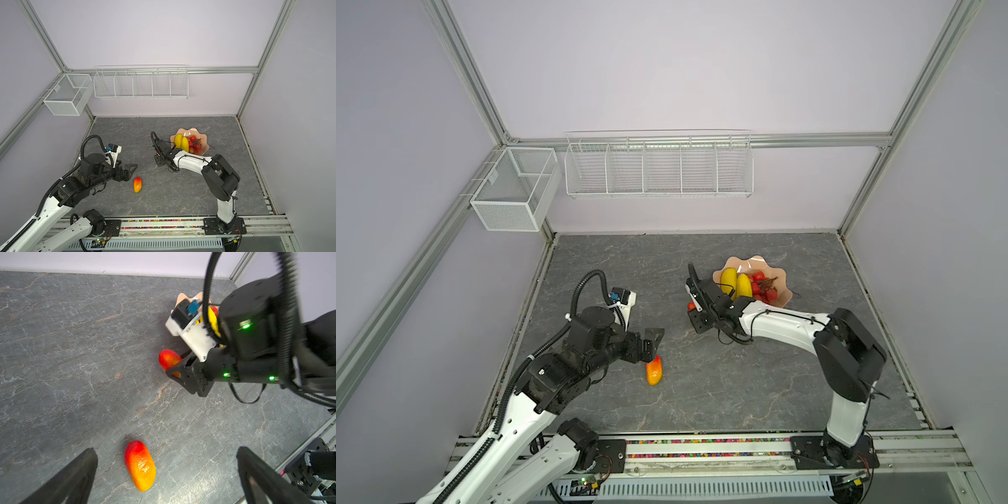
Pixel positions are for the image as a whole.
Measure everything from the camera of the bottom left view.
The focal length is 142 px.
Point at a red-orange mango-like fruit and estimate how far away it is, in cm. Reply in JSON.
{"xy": [139, 465], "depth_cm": 25.1}
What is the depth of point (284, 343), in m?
0.140
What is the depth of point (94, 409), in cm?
30.6
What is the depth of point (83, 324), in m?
0.386
